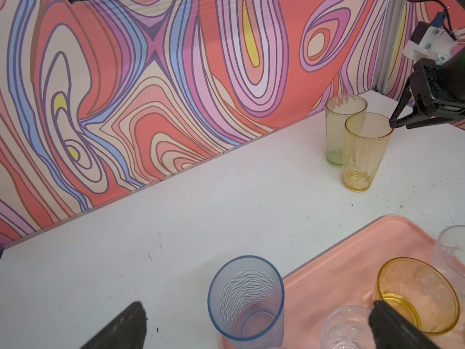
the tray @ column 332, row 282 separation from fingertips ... 32 cm
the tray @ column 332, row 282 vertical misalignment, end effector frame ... 22 cm down
